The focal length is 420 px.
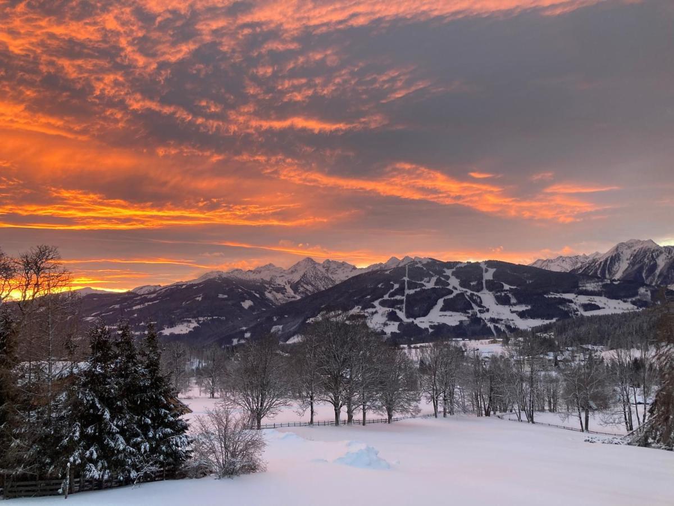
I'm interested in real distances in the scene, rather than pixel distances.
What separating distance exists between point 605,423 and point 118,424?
71584 mm

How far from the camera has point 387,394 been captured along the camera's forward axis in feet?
206

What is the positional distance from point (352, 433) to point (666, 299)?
1413 inches

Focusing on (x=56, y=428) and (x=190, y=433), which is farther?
(x=190, y=433)

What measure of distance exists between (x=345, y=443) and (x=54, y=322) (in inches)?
1017

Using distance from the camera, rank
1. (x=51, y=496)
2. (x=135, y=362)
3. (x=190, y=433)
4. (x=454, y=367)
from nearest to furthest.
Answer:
(x=51, y=496) → (x=135, y=362) → (x=190, y=433) → (x=454, y=367)

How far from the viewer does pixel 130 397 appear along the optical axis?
29.0m

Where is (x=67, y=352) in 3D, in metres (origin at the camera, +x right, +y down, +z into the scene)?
(-17.93, 6.64, 27.70)

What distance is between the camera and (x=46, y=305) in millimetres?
27781

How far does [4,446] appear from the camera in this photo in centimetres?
2464

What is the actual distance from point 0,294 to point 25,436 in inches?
460

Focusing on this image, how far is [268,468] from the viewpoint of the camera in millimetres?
31109

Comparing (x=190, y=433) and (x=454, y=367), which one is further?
(x=454, y=367)

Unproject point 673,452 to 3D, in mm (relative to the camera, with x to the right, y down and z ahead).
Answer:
(33353, 19722, 41219)

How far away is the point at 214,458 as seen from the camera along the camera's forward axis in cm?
2936

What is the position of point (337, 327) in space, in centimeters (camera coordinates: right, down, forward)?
(13, 1104, 6175)

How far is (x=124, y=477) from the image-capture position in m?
27.5

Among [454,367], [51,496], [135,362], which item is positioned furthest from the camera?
[454,367]

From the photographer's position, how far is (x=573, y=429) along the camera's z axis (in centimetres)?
6694

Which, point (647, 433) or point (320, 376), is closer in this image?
point (647, 433)

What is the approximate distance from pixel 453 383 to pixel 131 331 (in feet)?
202

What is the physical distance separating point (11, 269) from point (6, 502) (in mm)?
16588

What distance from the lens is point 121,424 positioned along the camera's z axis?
27.1 metres
